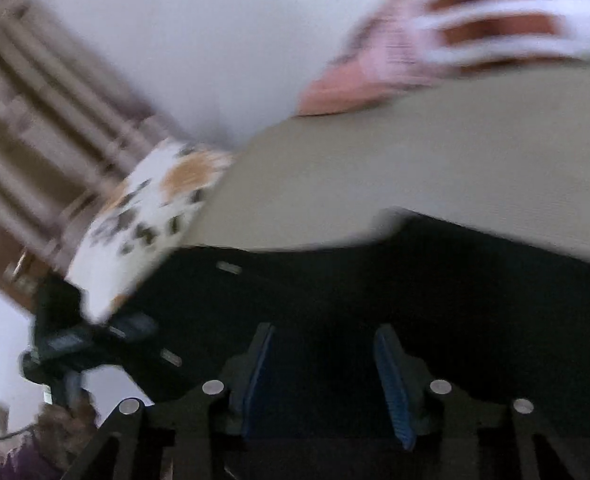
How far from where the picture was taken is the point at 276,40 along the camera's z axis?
1.920 feet

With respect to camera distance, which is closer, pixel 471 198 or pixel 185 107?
pixel 471 198

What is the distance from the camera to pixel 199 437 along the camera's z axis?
56 millimetres

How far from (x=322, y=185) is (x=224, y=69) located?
0.61m

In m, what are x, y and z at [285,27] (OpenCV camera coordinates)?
(-0.035, -0.495, 0.542)

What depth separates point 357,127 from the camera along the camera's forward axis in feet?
1.34

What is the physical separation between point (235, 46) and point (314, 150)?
1.516 feet

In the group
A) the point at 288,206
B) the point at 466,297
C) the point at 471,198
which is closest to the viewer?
the point at 466,297

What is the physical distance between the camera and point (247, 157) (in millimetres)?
695

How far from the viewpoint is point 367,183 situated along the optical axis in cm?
30.9

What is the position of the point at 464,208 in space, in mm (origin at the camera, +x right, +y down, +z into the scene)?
(135, -27, 202)

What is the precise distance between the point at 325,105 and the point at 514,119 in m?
0.34

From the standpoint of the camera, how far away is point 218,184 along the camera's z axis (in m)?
0.71

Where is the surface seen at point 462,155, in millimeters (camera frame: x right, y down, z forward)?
(156, -82, 233)

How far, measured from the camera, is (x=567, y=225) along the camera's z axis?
0.13 metres

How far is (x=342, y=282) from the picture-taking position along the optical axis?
240 mm

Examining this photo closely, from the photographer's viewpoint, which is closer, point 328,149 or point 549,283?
point 549,283

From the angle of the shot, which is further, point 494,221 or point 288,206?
point 288,206

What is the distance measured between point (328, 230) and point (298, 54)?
53.0 centimetres

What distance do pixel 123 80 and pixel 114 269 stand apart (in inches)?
31.17

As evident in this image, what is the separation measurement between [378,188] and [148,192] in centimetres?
69.6

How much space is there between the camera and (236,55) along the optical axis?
0.67 m

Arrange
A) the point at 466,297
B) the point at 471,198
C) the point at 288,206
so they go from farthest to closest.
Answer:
the point at 288,206, the point at 471,198, the point at 466,297
